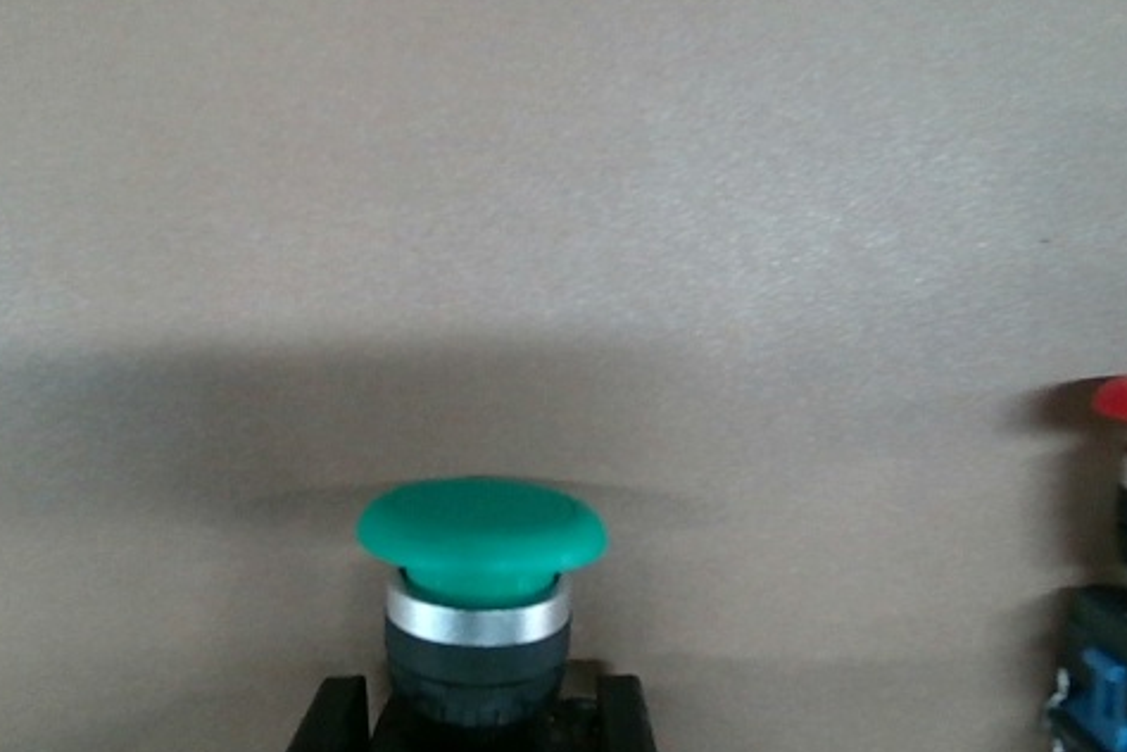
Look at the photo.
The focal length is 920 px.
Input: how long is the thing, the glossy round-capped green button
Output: 36 millimeters
